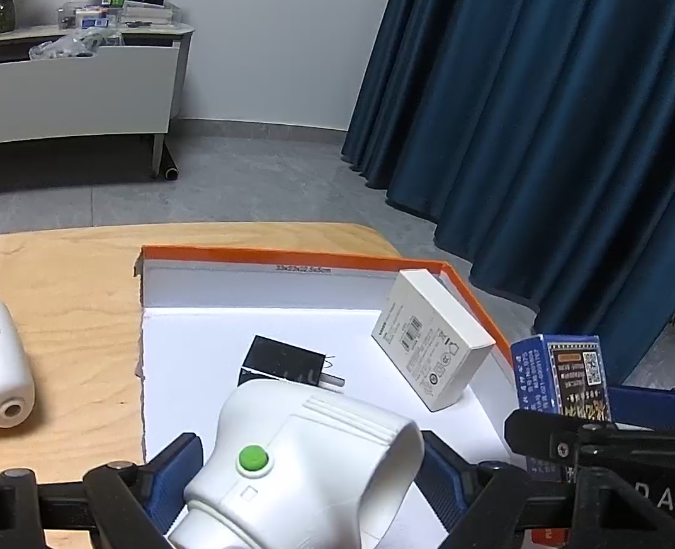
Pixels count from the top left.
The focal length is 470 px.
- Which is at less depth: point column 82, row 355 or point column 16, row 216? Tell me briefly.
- Point column 82, row 355, it seems.
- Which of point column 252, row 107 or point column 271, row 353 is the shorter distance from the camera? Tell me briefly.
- Closer: point column 271, row 353
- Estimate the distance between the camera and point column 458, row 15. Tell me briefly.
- 124.2 centimeters, roughly.
